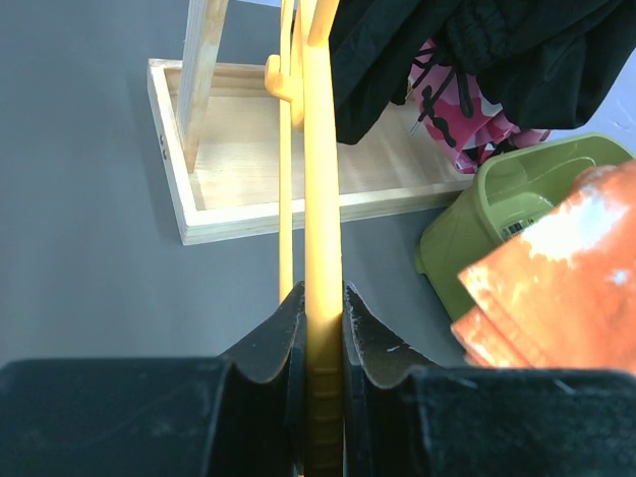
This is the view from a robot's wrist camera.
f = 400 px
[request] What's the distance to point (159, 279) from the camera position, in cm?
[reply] 42.9 cm
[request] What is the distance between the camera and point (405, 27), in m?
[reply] 0.351 m
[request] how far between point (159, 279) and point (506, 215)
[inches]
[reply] 21.4 in
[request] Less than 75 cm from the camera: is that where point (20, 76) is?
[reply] yes
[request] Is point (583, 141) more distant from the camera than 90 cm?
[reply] no
